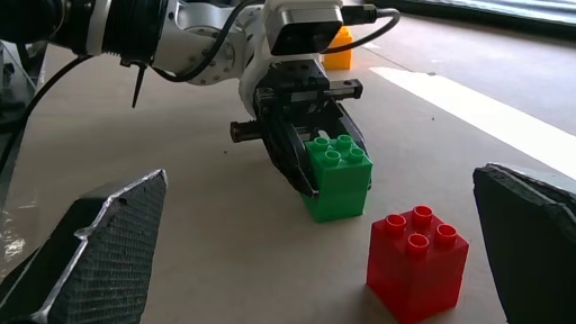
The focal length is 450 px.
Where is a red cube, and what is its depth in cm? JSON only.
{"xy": [416, 264], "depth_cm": 18.3}
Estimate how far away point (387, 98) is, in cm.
42.7
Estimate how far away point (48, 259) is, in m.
0.06
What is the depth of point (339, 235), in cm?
25.5
